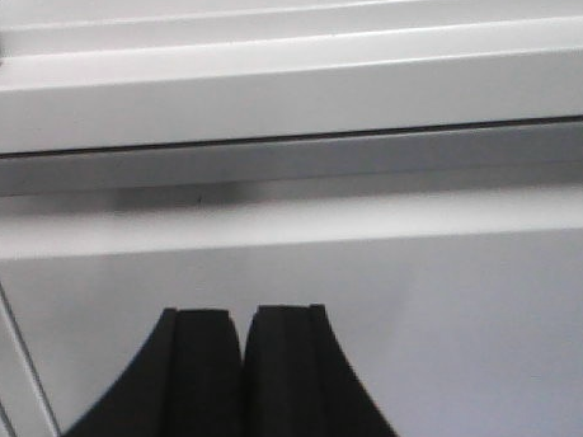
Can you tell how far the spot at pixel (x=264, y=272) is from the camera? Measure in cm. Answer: 23.4
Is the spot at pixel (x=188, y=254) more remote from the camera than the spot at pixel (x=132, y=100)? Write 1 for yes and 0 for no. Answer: 1
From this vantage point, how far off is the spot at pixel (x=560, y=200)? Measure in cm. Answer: 23.0
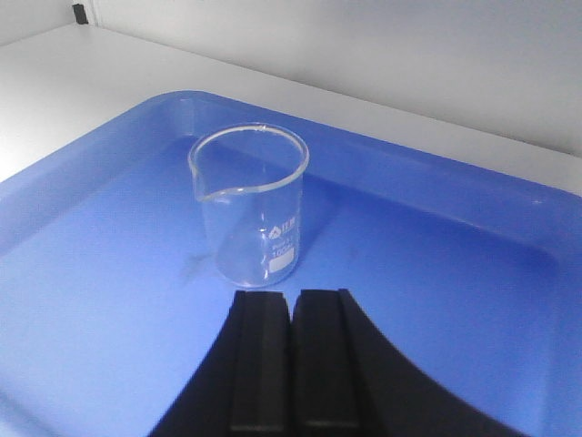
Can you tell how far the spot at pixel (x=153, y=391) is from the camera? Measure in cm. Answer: 20.2
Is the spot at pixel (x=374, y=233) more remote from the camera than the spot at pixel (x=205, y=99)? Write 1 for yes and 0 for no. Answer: 0
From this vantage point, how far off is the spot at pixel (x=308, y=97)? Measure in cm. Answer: 44.0
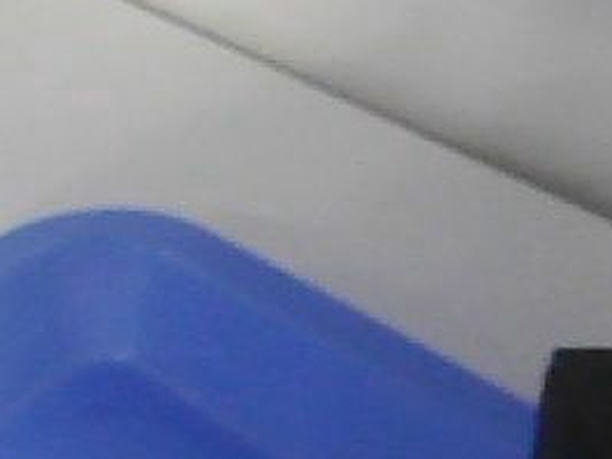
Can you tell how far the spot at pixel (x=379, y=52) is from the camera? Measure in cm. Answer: 39.0
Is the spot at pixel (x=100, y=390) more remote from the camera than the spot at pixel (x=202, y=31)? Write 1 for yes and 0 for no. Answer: 0
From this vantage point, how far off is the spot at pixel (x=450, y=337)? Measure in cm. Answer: 31.3
